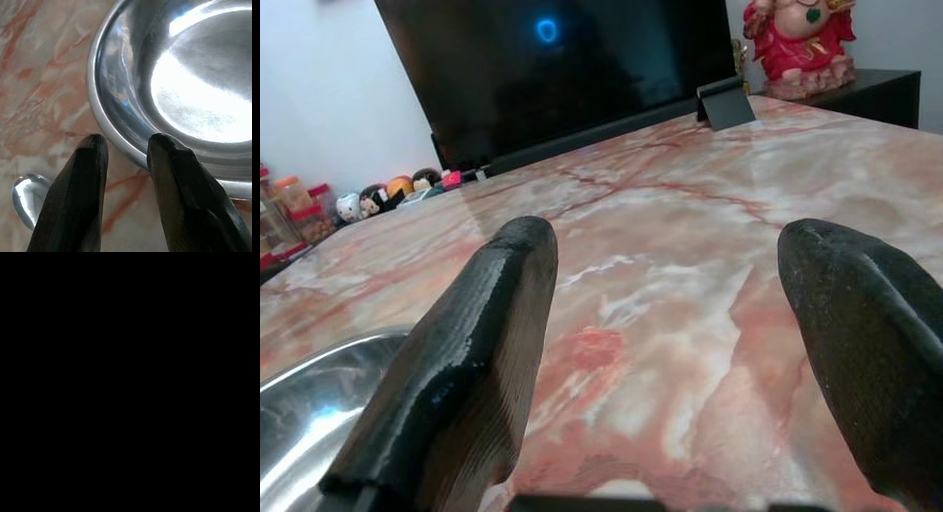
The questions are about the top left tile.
The distance between the lens and the metal spoon at [29, 198] is 16.2 cm.
The camera sees the spot at [248, 195] at a depth of 10.5 cm.
From the lens, the spot at [102, 55] is about 16.4 cm away.
The straight-line distance between the spot at [102, 55] and the metal spoon at [29, 198] is 12.7 cm.
